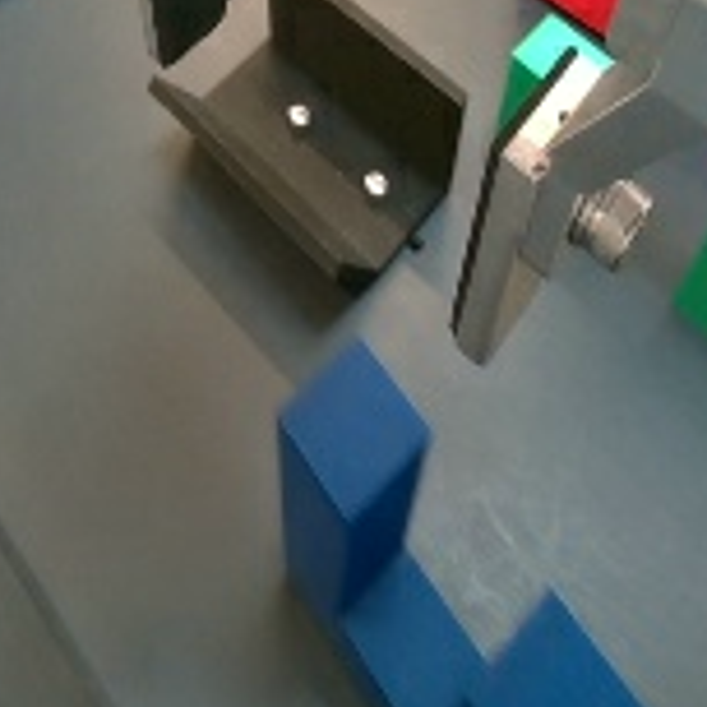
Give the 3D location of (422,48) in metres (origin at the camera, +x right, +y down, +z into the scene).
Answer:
(0.037, -0.126, 0.395)

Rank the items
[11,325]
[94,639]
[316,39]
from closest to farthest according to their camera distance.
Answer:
[94,639] → [11,325] → [316,39]

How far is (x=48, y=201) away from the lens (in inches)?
13.48

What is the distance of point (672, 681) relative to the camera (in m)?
0.273

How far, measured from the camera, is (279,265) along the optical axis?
1.097 feet

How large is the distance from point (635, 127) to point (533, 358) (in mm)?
223

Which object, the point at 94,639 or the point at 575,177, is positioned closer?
the point at 575,177

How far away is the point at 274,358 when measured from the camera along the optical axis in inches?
12.42

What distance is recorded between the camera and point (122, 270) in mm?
329

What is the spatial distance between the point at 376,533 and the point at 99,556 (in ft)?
0.415

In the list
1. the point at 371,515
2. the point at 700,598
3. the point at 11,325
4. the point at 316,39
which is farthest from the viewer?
the point at 316,39

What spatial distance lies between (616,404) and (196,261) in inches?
7.51

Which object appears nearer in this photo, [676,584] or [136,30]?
[676,584]

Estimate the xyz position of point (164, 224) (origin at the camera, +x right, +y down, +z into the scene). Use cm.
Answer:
(-9.2, -4.7, 34.0)

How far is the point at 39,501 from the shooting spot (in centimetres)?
28.4

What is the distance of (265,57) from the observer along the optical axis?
378mm

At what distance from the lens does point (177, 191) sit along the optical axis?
34.8cm

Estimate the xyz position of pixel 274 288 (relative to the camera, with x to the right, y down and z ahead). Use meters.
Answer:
(-0.037, -0.022, 0.329)

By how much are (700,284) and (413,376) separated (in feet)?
0.411

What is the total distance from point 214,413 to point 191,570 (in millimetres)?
51

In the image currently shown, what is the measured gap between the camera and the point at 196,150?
36.0cm

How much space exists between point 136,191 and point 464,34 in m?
0.191
